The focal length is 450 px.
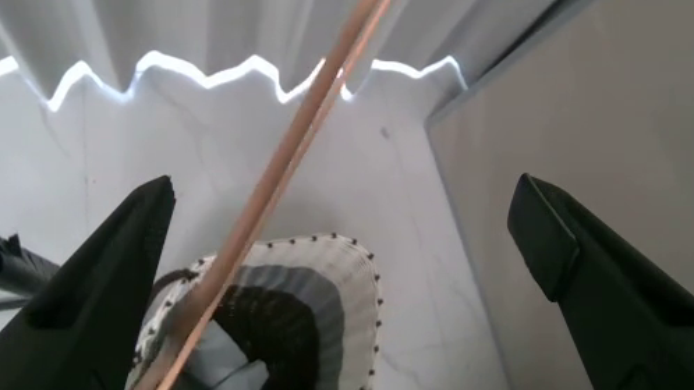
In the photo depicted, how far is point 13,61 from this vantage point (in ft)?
3.198

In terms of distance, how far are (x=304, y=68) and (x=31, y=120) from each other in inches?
26.44

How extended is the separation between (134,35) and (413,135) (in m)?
0.772

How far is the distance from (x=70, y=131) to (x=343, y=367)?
83.2 cm

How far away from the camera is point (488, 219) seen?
119.1cm

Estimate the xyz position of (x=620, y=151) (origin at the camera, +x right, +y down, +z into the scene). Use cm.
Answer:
(52.0, -8.3, 89.3)

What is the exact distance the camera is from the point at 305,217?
3.739 feet

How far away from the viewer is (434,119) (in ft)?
4.365

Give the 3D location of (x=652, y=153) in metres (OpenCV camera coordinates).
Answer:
(0.546, -0.073, 0.843)

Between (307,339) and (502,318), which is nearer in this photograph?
(307,339)

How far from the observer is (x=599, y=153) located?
92.8 cm

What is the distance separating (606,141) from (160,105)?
100.1 cm

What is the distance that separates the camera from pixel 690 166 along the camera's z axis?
794mm

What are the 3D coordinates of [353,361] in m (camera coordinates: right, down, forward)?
(0.009, 0.258, 0.693)

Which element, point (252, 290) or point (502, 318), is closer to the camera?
point (252, 290)

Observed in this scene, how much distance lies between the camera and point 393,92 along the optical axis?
1.335 meters

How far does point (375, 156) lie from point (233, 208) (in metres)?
0.418

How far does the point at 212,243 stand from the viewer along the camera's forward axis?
104.7 cm

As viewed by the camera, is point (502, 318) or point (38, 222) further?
point (502, 318)

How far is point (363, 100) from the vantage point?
50.94 inches

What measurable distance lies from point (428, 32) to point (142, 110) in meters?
0.753
